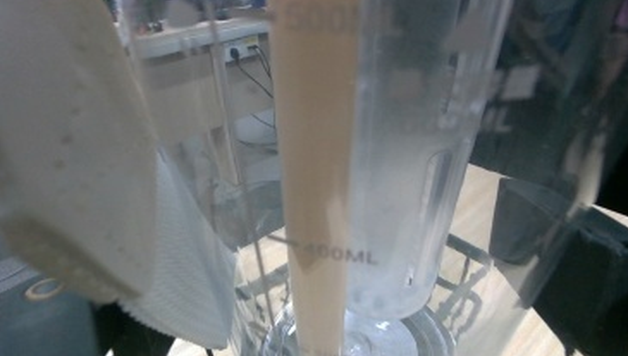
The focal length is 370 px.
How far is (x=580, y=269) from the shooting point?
7.0 cm

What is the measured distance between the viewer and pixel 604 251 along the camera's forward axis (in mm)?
65

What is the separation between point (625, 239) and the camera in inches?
2.59

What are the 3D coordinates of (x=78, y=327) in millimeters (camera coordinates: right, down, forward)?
(-34, 22, 55)

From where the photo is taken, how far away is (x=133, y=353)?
0.070 metres

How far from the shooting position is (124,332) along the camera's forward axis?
0.069 metres

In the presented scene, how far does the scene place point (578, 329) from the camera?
0.231 feet

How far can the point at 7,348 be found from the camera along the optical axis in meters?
0.051

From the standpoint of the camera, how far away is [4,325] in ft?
0.181

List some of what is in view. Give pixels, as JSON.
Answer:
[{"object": "clear measuring cup", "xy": [406, 133]}]
